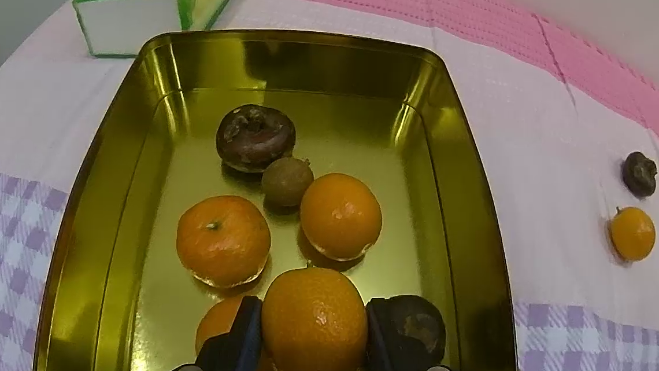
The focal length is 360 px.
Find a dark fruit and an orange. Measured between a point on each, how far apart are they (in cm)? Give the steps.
Dark fruit: pixel (254, 134), depth ≈ 17.9 cm
Orange: pixel (341, 215), depth ≈ 15.1 cm
Offset in the image plane ≈ 5.9 cm
Depth offset = 17.9 - 15.1 = 2.8 cm
Total distance = sqrt(offset in the image plane^2 + depth offset^2) = sqrt(5.9^2 + 2.8^2) = 6.5 cm
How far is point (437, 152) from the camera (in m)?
0.195
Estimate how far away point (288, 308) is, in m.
0.100
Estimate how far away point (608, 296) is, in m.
0.176
